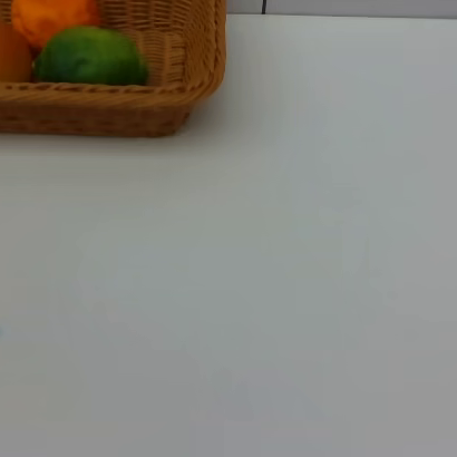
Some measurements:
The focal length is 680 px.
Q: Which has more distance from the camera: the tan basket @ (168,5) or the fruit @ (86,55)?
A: the tan basket
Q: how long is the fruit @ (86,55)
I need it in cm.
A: approx. 8.0cm
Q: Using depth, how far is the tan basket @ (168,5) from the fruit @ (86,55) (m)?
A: approx. 0.151m
